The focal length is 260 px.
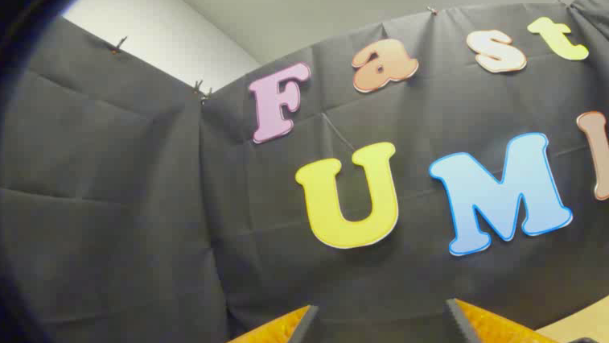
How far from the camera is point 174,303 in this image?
78.9 centimetres

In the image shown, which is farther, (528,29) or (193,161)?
(193,161)

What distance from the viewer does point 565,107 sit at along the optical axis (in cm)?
48.6

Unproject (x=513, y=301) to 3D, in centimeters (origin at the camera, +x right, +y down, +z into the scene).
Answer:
(53.7, 40.6, 43.6)

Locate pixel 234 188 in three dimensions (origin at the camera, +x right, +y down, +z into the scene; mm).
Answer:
(-304, 78, 1079)

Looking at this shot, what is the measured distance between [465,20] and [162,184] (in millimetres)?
1510

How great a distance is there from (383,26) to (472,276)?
120.4 centimetres

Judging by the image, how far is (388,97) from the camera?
841mm

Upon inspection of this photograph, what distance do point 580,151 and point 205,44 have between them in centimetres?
350.4

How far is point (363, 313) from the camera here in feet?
2.144

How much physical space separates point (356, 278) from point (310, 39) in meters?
3.492

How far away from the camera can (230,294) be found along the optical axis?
955mm

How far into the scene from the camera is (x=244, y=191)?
1.041 metres

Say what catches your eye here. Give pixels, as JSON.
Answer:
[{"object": "black cloth wall", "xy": [104, 216]}]

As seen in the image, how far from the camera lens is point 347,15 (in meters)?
2.657

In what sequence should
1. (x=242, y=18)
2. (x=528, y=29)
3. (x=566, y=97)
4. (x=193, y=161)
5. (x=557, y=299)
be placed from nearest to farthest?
(x=557, y=299)
(x=566, y=97)
(x=528, y=29)
(x=193, y=161)
(x=242, y=18)

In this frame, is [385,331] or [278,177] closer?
[385,331]

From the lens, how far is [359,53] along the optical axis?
0.986 meters
